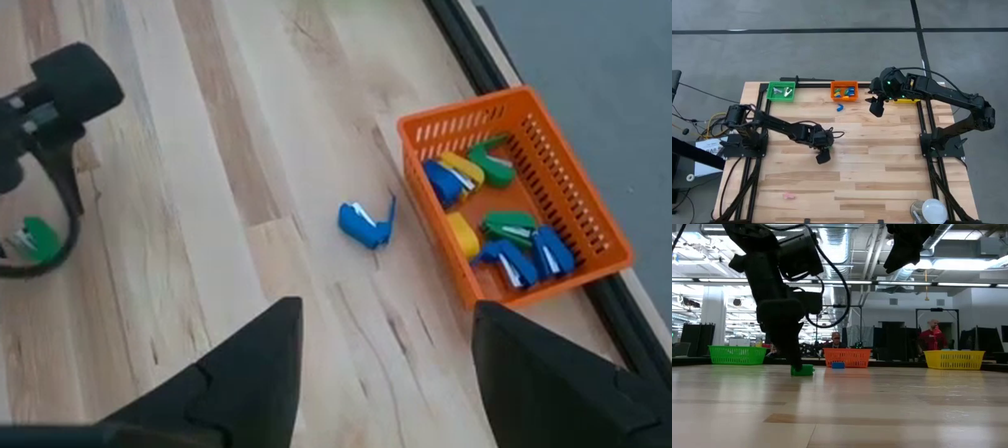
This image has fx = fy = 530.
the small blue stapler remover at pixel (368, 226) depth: 0.388 metres.
